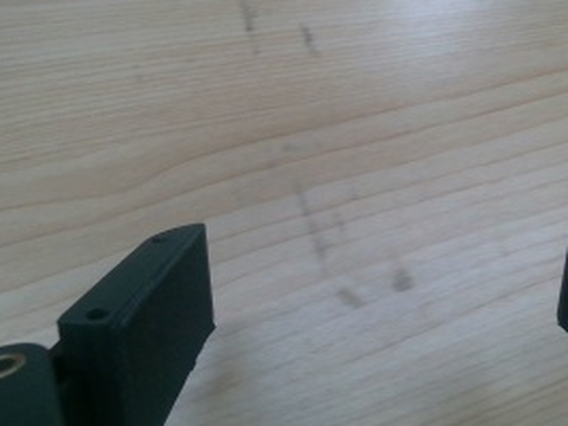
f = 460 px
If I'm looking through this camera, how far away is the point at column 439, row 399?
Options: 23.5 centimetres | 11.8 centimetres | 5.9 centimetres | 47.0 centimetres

11.8 centimetres

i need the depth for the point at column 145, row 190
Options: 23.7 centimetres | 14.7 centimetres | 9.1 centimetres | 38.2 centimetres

14.7 centimetres

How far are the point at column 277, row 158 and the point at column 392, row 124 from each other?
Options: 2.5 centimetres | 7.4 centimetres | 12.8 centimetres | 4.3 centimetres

4.3 centimetres

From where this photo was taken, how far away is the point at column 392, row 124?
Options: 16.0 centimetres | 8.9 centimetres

16.0 centimetres

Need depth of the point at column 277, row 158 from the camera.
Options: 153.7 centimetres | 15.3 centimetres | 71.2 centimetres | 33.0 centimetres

15.3 centimetres

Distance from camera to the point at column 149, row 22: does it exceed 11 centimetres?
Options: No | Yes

Yes

